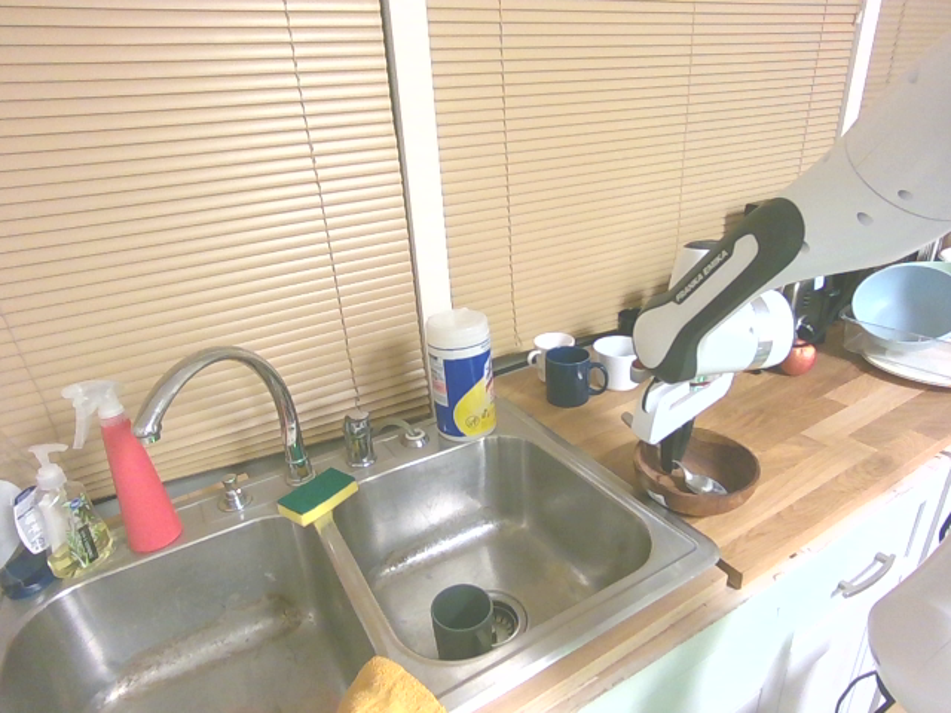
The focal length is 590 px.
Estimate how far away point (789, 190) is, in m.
0.505
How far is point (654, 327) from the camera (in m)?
0.642
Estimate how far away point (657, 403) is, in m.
0.754
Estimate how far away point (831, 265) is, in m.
0.494
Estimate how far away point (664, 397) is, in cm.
75.4
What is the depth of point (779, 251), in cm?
49.7
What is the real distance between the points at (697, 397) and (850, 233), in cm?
38.1
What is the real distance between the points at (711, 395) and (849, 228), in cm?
41.1
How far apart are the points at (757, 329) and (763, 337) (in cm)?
1.2
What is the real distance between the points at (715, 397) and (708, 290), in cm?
33.3
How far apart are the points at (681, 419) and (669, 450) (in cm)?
7.7
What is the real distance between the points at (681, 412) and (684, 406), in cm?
0.9
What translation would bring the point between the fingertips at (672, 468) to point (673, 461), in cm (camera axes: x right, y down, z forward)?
-0.5, -1.5, -2.3
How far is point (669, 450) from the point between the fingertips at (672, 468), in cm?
4.3
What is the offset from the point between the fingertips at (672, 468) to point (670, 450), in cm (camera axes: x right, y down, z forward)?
-1.2, -3.1, -2.9
